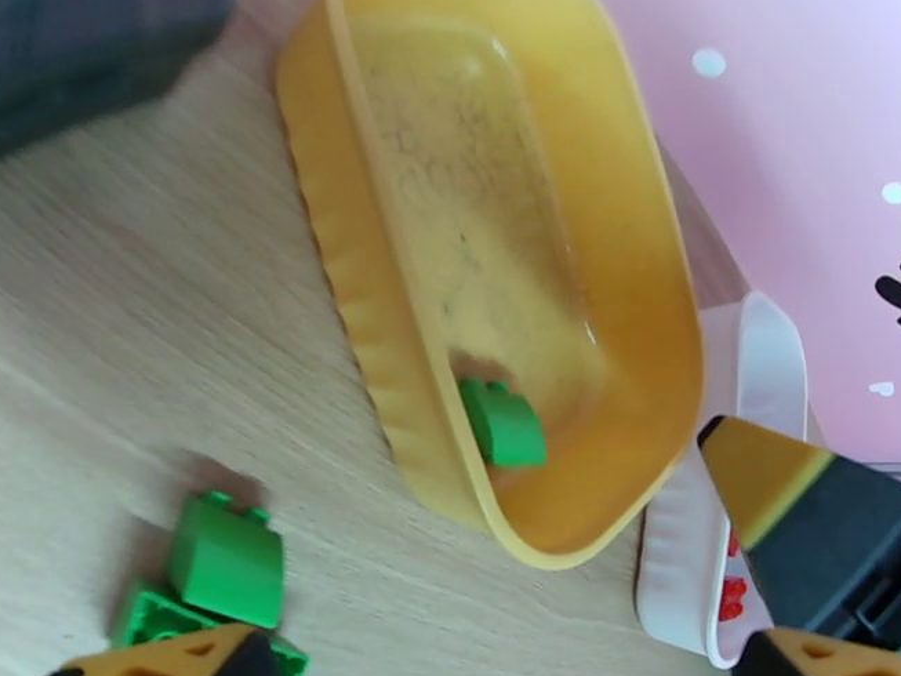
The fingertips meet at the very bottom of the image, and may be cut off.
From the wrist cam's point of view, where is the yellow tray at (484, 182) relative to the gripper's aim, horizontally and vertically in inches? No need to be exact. left 0; up 2
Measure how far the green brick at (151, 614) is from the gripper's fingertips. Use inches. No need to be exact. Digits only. 5
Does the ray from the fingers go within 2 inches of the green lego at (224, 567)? No.
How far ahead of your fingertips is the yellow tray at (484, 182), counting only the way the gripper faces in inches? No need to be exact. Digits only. 8
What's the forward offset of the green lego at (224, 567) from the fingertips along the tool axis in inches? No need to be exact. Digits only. 2
